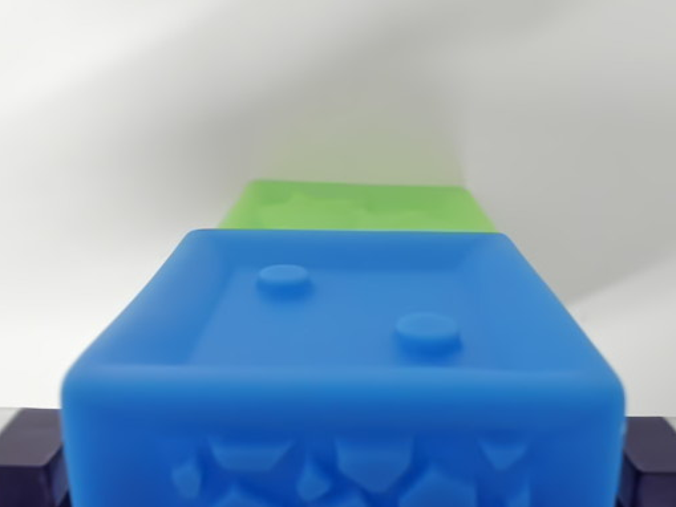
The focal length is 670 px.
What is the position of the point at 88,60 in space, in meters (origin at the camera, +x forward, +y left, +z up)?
(0.157, 0.057, 0.044)

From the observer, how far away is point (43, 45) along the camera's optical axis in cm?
15.7

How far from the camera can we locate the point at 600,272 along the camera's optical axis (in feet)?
0.551

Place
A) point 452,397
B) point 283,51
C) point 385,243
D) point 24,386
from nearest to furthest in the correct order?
point 452,397 < point 385,243 < point 283,51 < point 24,386

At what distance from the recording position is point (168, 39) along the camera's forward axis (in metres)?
0.155

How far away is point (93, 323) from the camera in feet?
0.584

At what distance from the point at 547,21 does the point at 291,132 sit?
6.3cm

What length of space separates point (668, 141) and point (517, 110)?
0.037m

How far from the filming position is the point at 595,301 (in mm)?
170

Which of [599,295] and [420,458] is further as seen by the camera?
[599,295]

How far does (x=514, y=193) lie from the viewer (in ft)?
0.534

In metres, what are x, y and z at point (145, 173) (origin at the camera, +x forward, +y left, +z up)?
(0.165, 0.047, 0.020)

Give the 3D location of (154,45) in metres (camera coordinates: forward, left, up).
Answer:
(0.156, 0.042, 0.048)

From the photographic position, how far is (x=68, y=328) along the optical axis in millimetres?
179

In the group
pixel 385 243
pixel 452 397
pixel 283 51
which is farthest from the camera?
pixel 283 51

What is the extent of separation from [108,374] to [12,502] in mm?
37

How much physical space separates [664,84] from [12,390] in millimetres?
182

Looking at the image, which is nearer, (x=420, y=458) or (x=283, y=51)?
(x=420, y=458)

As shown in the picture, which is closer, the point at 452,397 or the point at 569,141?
the point at 452,397

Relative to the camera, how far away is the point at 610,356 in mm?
175

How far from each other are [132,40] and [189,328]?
10.2 centimetres

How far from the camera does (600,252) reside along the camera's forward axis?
0.166m
